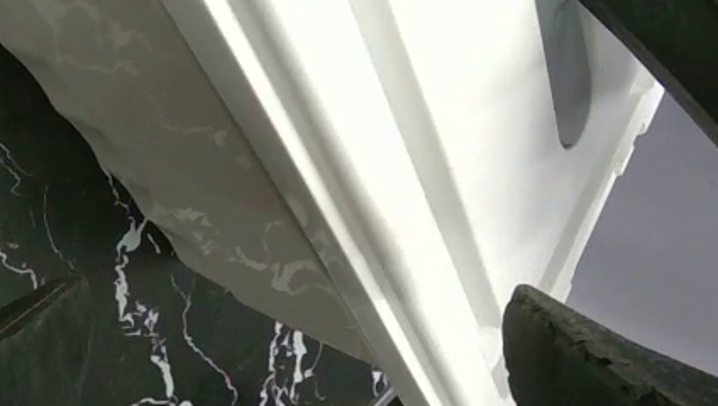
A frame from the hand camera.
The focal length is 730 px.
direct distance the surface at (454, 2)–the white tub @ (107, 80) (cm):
9.4
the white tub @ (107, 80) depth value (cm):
19.3
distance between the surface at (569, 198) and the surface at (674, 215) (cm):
34.6
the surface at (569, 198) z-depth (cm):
25.6
